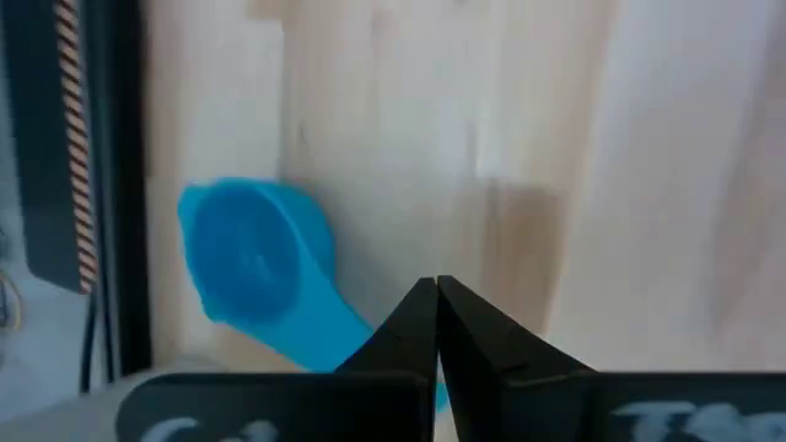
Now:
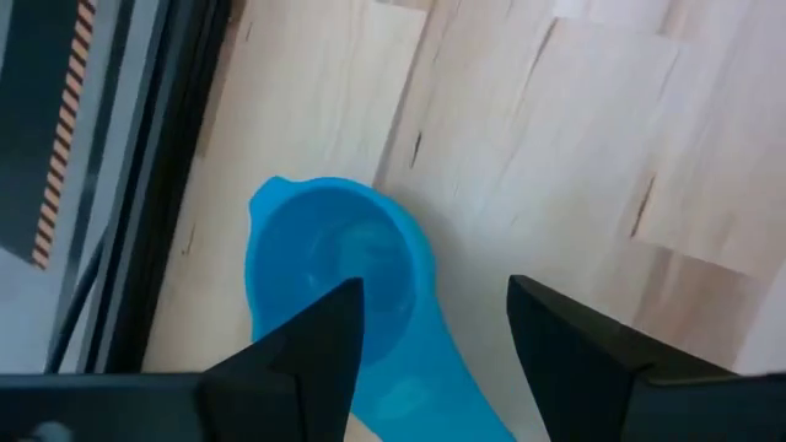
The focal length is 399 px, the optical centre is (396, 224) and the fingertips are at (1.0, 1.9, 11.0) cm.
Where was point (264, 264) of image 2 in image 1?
[201, 254]
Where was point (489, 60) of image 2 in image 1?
[338, 55]
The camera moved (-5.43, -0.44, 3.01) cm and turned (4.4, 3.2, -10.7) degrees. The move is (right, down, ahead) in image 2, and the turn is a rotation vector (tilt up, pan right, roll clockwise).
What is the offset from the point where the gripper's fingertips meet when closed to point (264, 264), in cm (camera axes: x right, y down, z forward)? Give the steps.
Same point in image 1: (201, 254)
Lens distortion: small
Corrected for the turn = (201, 254) rotated by (-4.4, -3.2, 10.7) degrees = (166, 246)
Shift in x = 166 - 264 = -98 px
Pixels from centre = 166 - 396 = -230 px
Depth = (focal length × move right - pixels from centre × move ahead) / shift = (399 × (-5.43) - (-230) × 3.01) / (-98) = (-2166.57 - (-692.3)) / (-98) = -1474.27 / (-98) = 15.0 cm
Right of the camera = (x - centre x) × depth / focal length = (264 - 396) × 15.0 / 399 = -5.0 cm
Down from the camera = (y - centre y) × depth / focal length = (264 - 224) × 15.0 / 399 = 1.5 cm
From the fingertips = (right, down, depth) - fingertips = (-5.0, 1.5, 15.0) - (1.0, 1.9, 11.0) = (-6.0, -0.4, 4.0) cm
Is that point where the fingertips would close? no
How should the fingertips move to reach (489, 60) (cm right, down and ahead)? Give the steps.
Same point in image 1: (338, 55)
Lens distortion: small
Corrected for the turn = (338, 55) rotated by (-4.4, -3.2, 10.7) degrees = (346, 79)
Shift in x = 346 - 489 = -143 px
Pixels from centre = 346 - 396 = -50 px
Depth = (focal length × move right - pixels from centre × move ahead) / shift = (399 × (-5.43) - (-50) × 3.01) / (-143) = (-2166.57 - (-150.5)) / (-143) = -2016.07 / (-143) = 14.1 cm
Right of the camera = (x - centre x) × depth / focal length = (489 - 396) × 14.1 / 399 = 3.3 cm
Down from the camera = (y - centre y) × depth / focal length = (60 - 224) × 14.1 / 399 = -5.8 cm
From the fingertips = (right, down, depth) - fingertips = (3.3, -5.8, 14.1) - (1.0, 1.9, 11.0) = (2.3, -7.7, 3.1) cm
Is that point where the fingertips would close? no
